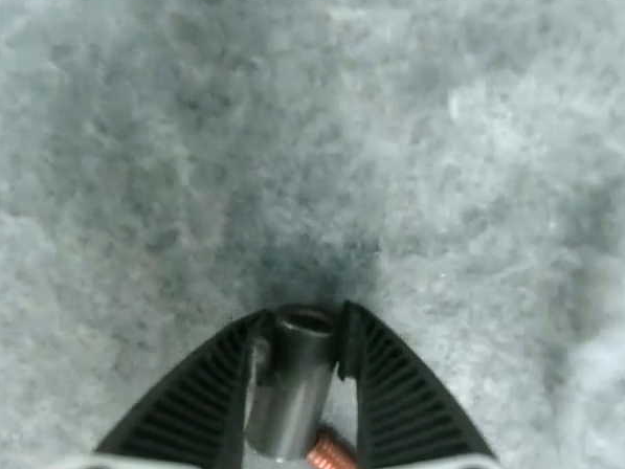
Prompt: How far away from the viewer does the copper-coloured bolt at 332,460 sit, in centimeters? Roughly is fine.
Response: It's about 14 cm away.

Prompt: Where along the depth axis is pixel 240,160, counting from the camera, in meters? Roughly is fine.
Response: Around 0.13 m.

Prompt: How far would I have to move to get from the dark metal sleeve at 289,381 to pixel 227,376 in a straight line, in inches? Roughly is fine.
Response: Roughly 1 in.

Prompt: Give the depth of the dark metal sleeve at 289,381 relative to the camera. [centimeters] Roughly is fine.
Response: Depth: 12 cm.

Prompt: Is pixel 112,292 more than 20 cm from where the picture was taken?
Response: nope

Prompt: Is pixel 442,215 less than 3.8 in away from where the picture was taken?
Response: nope

